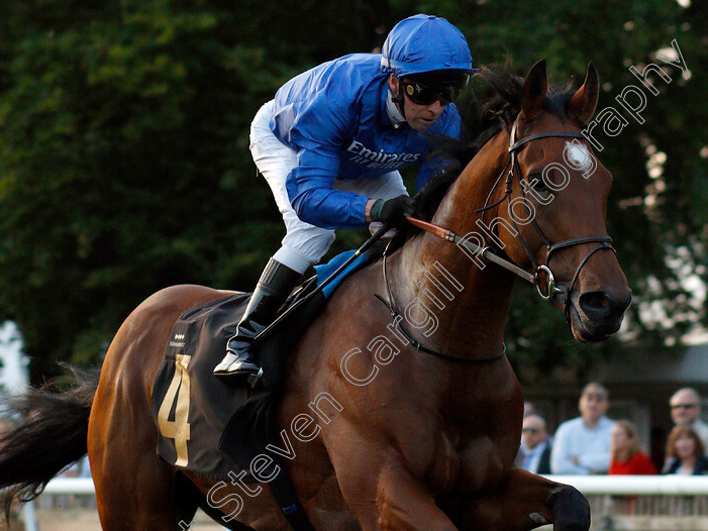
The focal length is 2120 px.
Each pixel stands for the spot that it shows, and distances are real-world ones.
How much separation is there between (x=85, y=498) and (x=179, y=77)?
6779 millimetres

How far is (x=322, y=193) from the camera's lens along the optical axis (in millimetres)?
7176

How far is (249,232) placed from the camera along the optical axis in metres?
20.1

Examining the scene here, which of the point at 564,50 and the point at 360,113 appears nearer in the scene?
the point at 360,113

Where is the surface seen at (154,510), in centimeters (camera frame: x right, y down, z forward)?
(-84, 103, 890)

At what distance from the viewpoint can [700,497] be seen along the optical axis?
33.3 ft

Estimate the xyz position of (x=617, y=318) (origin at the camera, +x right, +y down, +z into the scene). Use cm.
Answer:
(70, 14, 564)

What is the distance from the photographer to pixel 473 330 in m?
6.80

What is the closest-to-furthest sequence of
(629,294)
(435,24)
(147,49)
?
(629,294)
(435,24)
(147,49)

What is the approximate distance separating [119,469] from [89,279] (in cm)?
1137

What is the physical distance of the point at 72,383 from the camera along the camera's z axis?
34.9 feet

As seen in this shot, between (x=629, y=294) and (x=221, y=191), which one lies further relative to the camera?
(x=221, y=191)

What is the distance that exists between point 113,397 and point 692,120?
14.2 m

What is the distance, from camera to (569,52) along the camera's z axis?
19.4 meters

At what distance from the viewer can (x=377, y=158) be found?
777 centimetres

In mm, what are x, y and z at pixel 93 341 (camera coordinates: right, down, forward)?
(-2471, 723, 20065)

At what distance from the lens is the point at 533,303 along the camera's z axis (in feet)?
67.8

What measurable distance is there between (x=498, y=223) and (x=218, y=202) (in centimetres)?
1466

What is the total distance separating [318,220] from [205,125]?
1365 cm

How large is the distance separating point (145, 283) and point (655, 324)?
21.2 ft

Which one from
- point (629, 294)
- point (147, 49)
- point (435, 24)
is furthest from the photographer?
point (147, 49)

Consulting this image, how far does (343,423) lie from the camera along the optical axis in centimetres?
701

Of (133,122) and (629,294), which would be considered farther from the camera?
(133,122)
